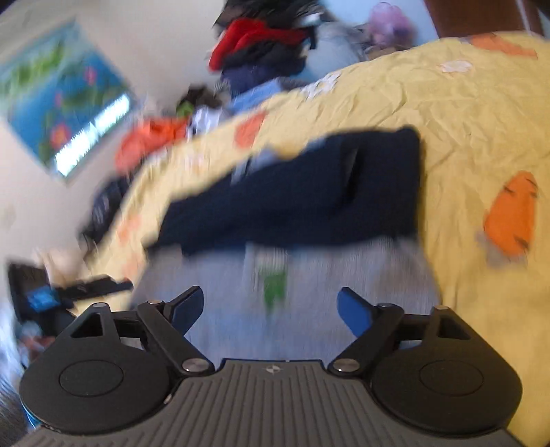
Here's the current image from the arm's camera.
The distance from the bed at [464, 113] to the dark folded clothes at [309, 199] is 0.211 meters.
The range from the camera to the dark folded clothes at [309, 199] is 0.244 meters.
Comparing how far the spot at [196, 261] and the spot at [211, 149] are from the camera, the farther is the spot at [211, 149].
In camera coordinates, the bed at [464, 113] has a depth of 0.206 meters.
